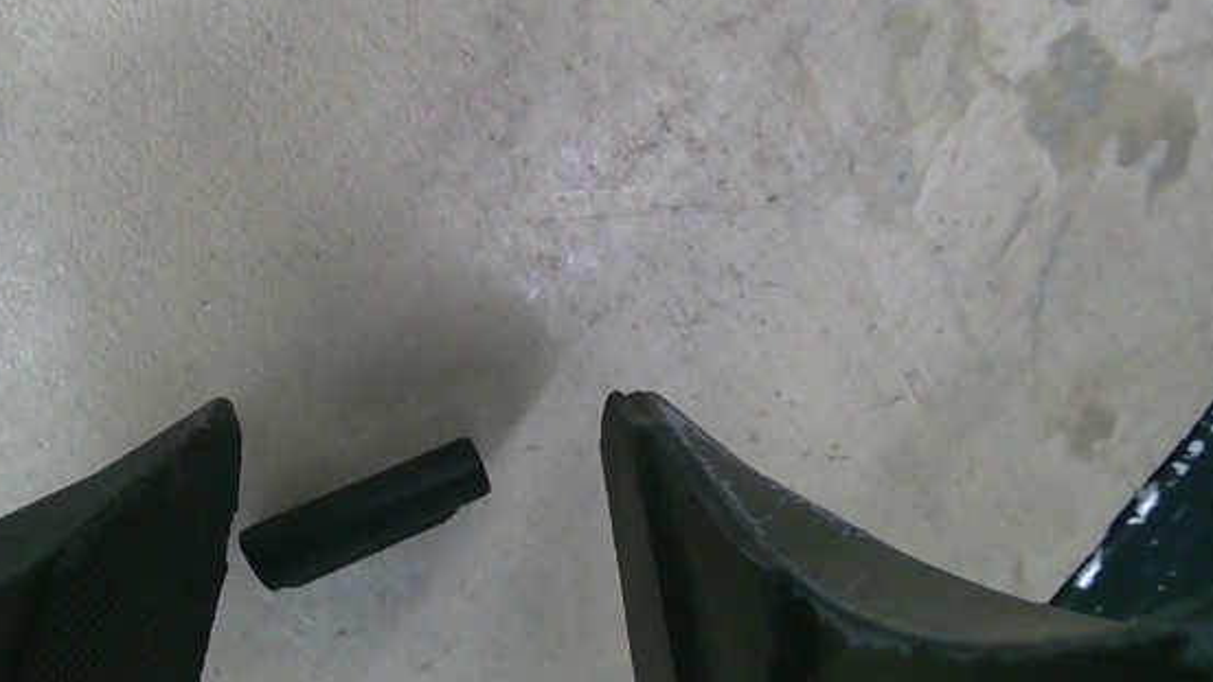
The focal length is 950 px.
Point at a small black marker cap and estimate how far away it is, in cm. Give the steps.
Position in the image: (369, 514)
Edges: (250, 566), (484, 466)
Apparent span = sqrt((484 - 250)**2 + (566 - 466)**2) = 254 px
True span ~ 4.3 cm
Distance from the camera = focal length * true span / apparent span = 950 * 4.3 / 254 = 16.1 cm
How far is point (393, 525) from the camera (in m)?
0.163
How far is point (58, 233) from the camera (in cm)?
14.6
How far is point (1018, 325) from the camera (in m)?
0.198
